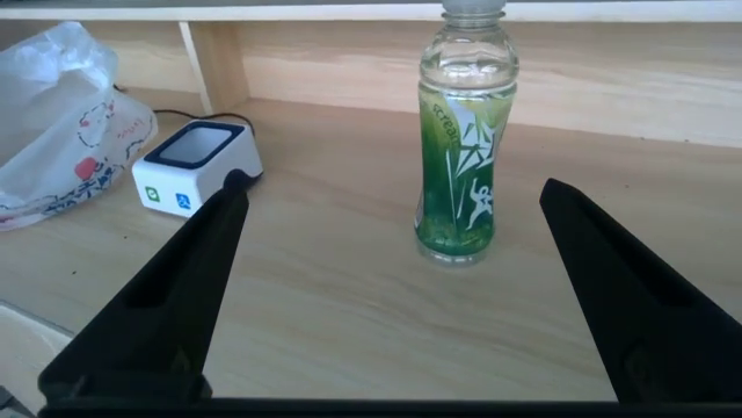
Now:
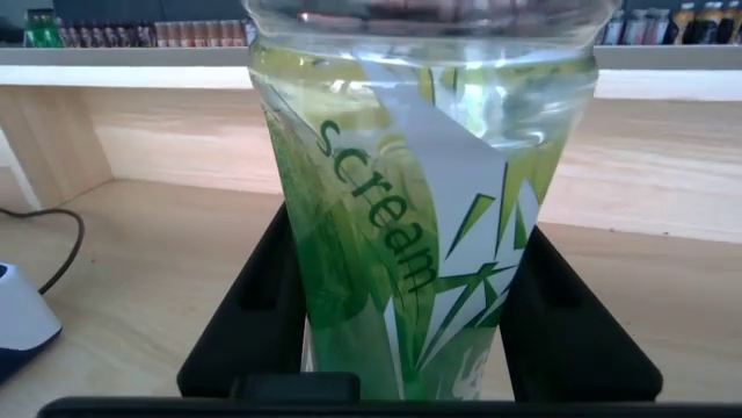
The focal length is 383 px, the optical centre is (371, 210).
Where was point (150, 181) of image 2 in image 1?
[280, 100]
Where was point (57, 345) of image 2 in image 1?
[262, 181]
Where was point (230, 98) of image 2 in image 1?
[351, 33]
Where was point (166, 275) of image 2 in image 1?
[314, 152]
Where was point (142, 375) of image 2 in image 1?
[318, 196]
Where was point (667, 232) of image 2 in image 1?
[687, 140]
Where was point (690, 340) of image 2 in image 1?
[680, 199]
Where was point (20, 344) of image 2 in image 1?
[248, 175]
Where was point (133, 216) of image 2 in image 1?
[278, 121]
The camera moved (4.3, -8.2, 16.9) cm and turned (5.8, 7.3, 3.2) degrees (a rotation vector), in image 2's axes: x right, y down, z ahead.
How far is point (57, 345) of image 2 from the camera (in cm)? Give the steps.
In image 1: (262, 181)
Lens distortion: small
Corrected for the turn = (262, 181) rotated by (-5.8, -7.3, -3.2) degrees = (207, 227)
Shift in x = 207 - 57 = 150 px
Pixels from centre = 207 - 371 = -164 px
Depth = (focal length * move right - pixels from centre * move ahead) / shift = (383 * 4.3 - (-164) * 16.9) / 150 = (1646.9 - (-2771.6)) / 150 = 4418.5 / 150 = 29.5 cm
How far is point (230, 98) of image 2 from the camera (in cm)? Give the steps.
In image 1: (351, 33)
Lens distortion: small
Corrected for the turn = (351, 33) rotated by (-5.8, -7.3, -3.2) degrees = (295, 78)
Shift in x = 295 - 230 = 65 px
Pixels from centre = 295 - 371 = -76 px
Depth = (focal length * move right - pixels from centre * move ahead) / shift = (383 * 4.3 - (-76) * 16.9) / 65 = (1646.9 - (-1284.4)) / 65 = 2931.3 / 65 = 45.1 cm
